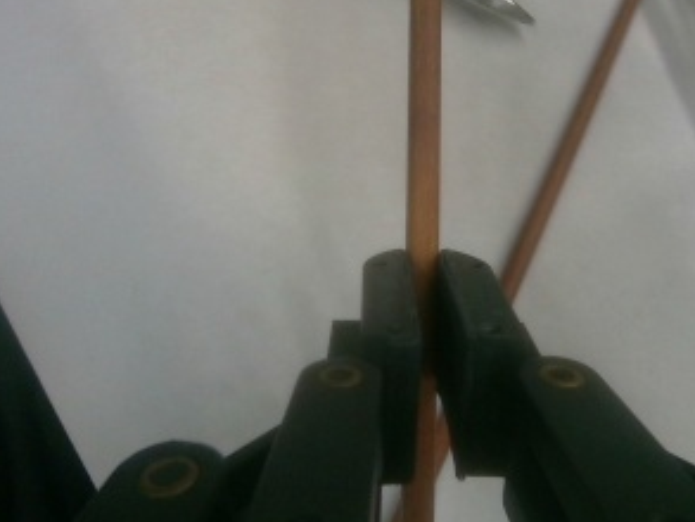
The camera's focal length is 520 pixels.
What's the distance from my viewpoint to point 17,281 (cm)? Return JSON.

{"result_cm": 15.4}

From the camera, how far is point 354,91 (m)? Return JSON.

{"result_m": 0.158}

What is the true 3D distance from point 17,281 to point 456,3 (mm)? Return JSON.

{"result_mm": 156}

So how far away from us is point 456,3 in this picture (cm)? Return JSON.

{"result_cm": 15.9}

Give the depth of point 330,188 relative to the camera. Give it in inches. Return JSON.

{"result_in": 6.2}

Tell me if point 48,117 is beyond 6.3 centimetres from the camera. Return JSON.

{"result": true}

